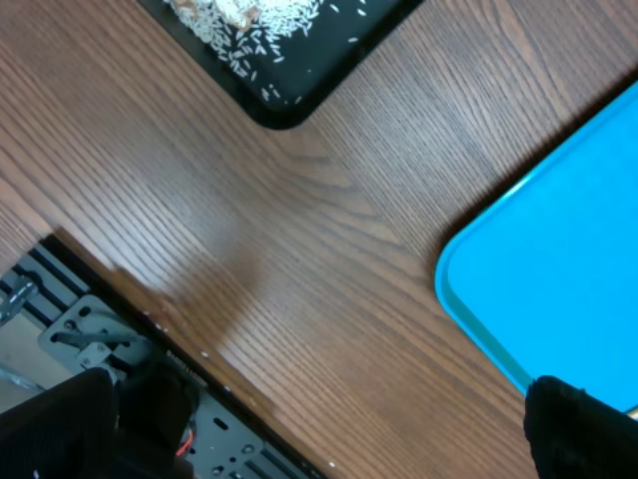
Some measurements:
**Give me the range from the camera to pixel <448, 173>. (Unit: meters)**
0.330

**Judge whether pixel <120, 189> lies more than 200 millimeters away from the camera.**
Yes.

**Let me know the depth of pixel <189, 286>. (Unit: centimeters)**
36.0

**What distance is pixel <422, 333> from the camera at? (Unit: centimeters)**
37.6

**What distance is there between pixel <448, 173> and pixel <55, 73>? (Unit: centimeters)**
29.5

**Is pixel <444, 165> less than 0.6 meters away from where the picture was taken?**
Yes.

